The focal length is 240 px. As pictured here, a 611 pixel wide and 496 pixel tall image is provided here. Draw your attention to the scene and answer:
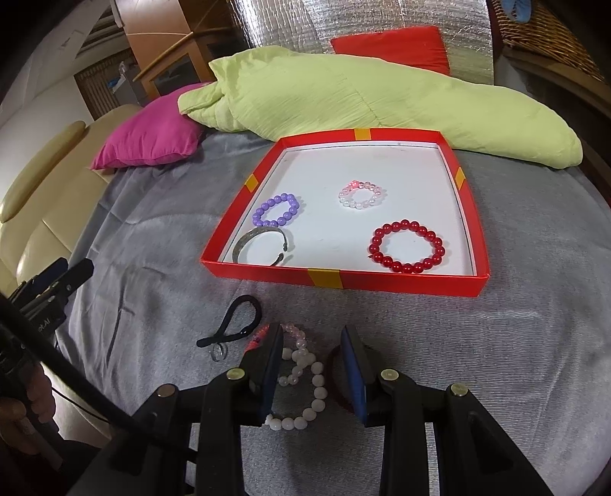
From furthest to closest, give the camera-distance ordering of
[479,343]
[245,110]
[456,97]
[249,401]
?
[245,110], [456,97], [479,343], [249,401]

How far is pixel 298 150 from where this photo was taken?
36.9 centimetres

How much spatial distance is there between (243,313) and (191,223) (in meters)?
0.21

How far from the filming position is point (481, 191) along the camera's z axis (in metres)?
0.23

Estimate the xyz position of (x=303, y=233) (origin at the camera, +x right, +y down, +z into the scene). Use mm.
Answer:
(-6, -37, 246)

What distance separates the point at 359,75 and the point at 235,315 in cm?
40.7

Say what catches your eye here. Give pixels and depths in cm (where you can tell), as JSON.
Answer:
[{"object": "red tray", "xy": [344, 277], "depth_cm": 18.0}, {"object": "white bead bracelet", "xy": [309, 385]}]

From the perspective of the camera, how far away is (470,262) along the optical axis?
0.17 meters

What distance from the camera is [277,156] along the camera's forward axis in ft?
1.17

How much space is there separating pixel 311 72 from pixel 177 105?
0.40 metres

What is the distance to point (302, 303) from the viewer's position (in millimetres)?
201

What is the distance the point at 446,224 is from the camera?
20.4cm

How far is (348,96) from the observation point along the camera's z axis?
1.023 ft

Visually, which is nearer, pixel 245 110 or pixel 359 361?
pixel 359 361

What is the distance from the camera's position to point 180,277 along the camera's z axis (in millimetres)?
264

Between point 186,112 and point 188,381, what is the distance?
0.58 m

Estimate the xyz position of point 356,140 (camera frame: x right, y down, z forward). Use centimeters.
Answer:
(7.6, -20.6, 33.2)

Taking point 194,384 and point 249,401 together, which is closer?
point 249,401
